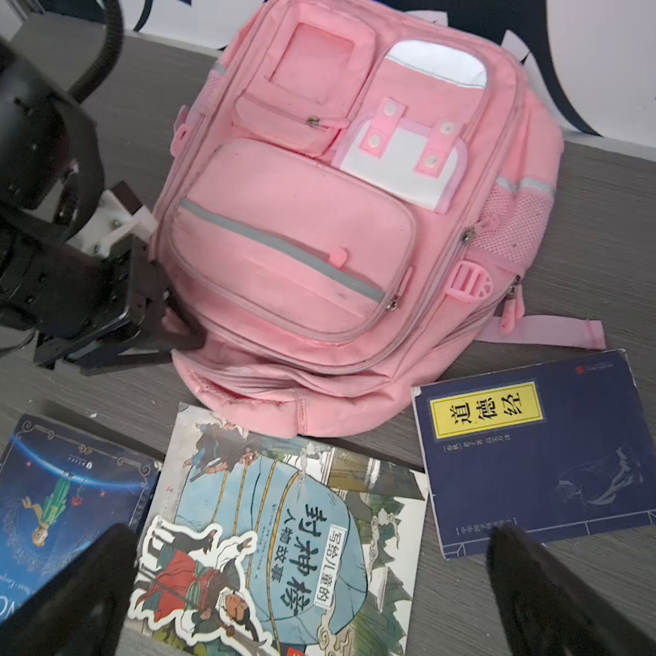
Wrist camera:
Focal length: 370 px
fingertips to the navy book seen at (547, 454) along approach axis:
0.16 meters
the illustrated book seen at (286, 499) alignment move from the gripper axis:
Left 0.04 meters, down 0.18 meters
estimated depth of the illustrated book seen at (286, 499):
0.32 meters
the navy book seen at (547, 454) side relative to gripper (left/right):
Right
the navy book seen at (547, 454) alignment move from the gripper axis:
Right 0.17 meters, down 0.13 meters
